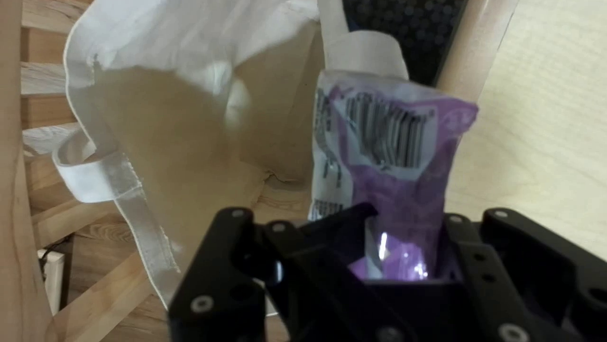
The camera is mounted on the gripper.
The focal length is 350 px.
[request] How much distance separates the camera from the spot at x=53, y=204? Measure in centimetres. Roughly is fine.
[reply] around 27 cm
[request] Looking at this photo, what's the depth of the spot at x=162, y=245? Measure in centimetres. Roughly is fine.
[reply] around 28 cm
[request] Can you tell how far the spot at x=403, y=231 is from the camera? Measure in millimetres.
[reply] around 125 mm
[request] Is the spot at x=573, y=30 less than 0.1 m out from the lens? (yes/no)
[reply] no
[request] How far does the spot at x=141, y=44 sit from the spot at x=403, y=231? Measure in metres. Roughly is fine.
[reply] around 0.26 m
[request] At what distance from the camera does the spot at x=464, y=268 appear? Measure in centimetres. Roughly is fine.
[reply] around 9 cm
